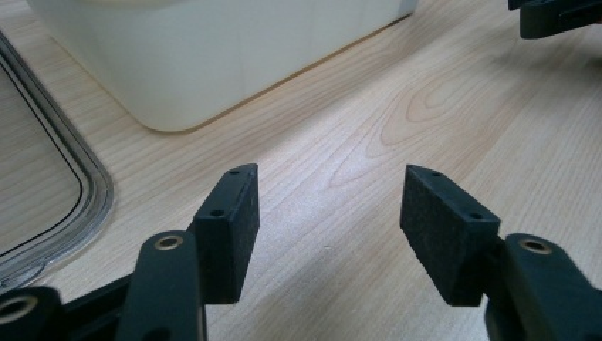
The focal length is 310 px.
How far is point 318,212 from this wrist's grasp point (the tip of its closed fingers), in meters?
0.036

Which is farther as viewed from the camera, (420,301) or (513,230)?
(513,230)

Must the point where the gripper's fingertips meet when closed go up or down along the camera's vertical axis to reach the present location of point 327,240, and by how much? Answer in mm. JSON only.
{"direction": "down", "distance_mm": 24}

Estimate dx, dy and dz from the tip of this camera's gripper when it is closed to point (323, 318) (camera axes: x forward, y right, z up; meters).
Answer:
(0.003, -0.001, -0.049)

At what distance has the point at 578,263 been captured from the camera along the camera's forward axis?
0.135 m

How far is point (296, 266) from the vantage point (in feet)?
0.423

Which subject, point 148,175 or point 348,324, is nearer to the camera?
point 348,324

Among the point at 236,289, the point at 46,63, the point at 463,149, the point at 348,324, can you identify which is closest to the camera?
the point at 236,289

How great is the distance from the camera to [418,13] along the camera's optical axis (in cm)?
30.1

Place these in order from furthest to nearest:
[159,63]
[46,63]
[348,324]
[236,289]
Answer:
[46,63], [159,63], [348,324], [236,289]

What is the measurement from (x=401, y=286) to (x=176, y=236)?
95mm

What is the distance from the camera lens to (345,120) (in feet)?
0.627

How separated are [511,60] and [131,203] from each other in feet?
0.962

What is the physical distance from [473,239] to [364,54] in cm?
20.6

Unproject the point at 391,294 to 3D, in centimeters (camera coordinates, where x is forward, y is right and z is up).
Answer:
(12.3, 3.6, -5.0)

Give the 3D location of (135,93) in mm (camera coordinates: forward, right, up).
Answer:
(152, -82, 38)

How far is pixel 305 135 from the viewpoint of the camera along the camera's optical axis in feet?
0.593

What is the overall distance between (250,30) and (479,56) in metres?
0.197

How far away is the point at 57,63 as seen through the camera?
0.705 feet

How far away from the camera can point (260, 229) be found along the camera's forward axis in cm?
13.9

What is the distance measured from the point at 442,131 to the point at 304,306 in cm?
13.4

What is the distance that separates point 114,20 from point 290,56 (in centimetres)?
10.2

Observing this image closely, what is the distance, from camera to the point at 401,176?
163 millimetres

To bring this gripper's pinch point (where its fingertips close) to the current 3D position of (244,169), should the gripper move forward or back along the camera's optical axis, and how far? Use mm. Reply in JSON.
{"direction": "back", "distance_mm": 17}

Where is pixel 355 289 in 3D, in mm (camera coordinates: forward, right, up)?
(124, 22, -48)

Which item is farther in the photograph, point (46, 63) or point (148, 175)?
point (46, 63)

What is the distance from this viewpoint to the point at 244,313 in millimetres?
116
